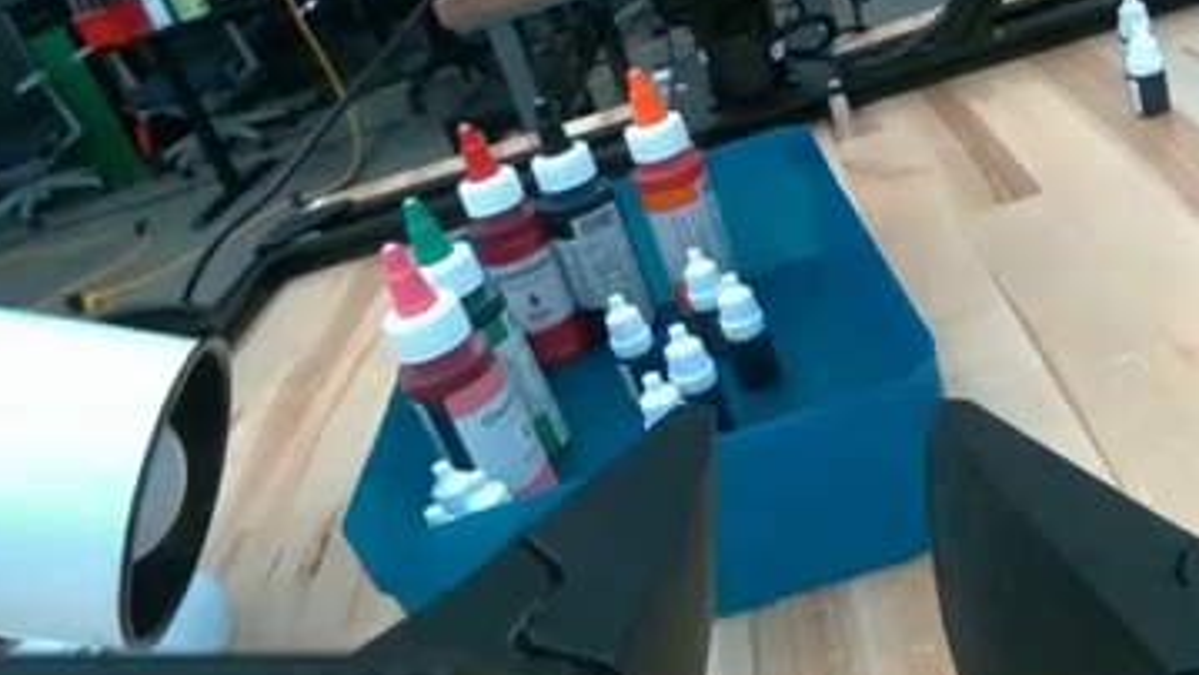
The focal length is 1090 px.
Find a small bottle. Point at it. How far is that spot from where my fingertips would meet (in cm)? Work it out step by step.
Where the fingertips would meet: pixel (830, 456), depth: about 11.0 cm
Small bottle: pixel (756, 362), depth: about 44.9 cm
Forward = object depth - fingertip depth = 44.9 - 11.0 = 33.9 cm
Right of the fingertips: about 0.1 cm
Down from the fingertips: about 2.0 cm
Total distance = sqrt(forward^2 + right^2 + down^2) = sqrt(33.9^2 + 0.1^2 + 2.0^2) = 34.0 cm
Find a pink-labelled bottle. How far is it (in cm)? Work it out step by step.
Pixel: (459, 385)
Edges: (414, 403), (492, 352)
Apparent size = sqrt((492 - 414)^2 + (403 - 352)^2) = 93 px
Actual size: about 3.2 cm
Depth = focal length * actual size / apparent size = 1090 * 3.2 / 93 = 37.5 cm
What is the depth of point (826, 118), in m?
0.742
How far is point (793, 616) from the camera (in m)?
0.335
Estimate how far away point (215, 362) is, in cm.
39.7
